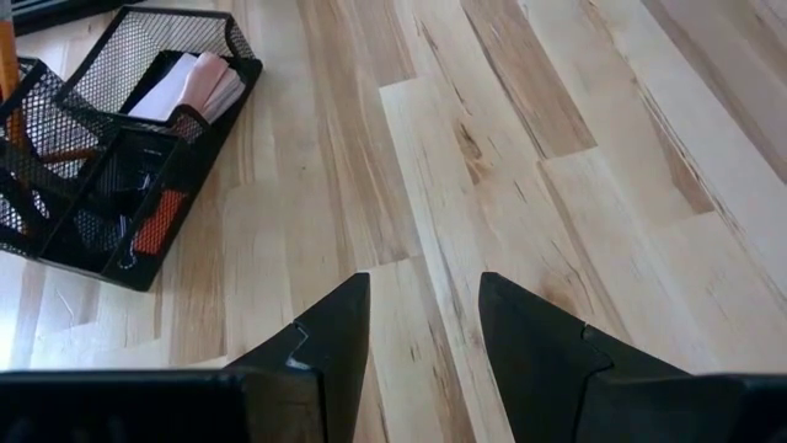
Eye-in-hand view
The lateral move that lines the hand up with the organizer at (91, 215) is 223 mm to the left.
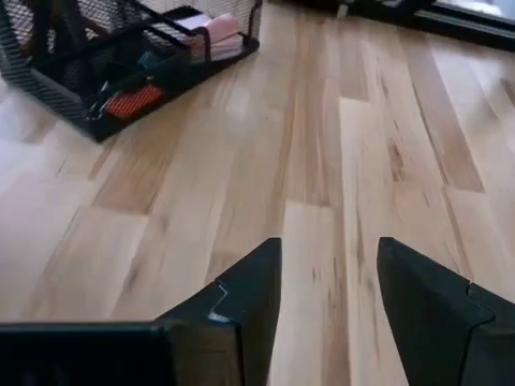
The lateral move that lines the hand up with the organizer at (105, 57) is 175 mm to the left.
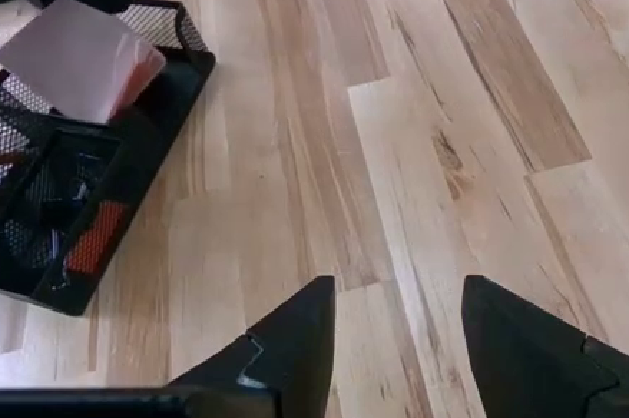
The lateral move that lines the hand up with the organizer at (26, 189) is 224 mm to the left.
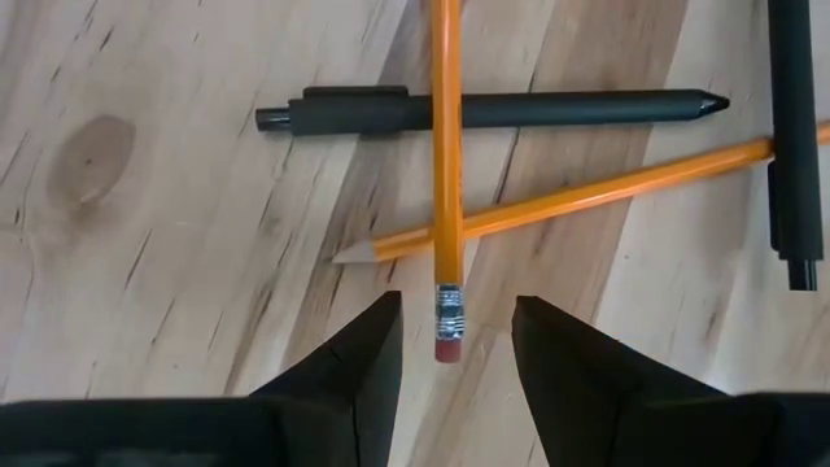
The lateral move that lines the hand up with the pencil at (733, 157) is 89 mm to the right.
